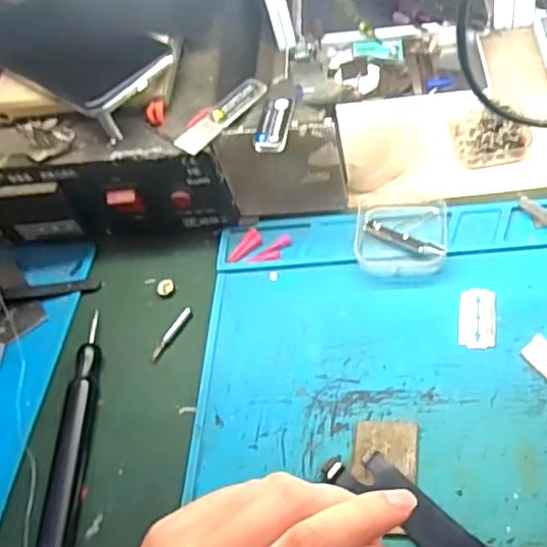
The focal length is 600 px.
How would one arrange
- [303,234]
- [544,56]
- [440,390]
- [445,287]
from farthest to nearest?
1. [544,56]
2. [303,234]
3. [445,287]
4. [440,390]

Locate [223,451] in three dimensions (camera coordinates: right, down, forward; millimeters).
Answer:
(-25, 103, 369)

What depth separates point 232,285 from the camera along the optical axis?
0.43 meters

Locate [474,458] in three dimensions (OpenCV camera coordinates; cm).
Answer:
(11.5, 10.5, 32.6)

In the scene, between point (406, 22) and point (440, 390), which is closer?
point (440, 390)

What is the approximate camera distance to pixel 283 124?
0.38 metres

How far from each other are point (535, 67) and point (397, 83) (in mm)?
123

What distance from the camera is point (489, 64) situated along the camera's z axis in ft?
1.62

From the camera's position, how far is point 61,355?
1.426 ft

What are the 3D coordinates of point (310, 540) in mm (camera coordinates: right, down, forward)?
(15, 91, 211)

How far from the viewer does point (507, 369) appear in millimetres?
347

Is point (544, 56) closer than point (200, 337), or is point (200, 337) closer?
point (200, 337)

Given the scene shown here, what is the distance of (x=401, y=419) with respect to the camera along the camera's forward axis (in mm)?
349

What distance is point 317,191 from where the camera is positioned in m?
0.43

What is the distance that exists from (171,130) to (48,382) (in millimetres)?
178

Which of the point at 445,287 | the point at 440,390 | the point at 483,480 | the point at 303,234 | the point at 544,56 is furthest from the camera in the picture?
the point at 544,56

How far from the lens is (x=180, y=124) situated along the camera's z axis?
407 mm

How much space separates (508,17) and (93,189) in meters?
0.38

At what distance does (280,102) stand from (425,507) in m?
0.26

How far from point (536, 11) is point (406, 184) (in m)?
0.23

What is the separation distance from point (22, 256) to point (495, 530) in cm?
38.3

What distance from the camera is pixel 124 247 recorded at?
47.4 cm

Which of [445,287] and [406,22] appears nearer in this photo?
[445,287]
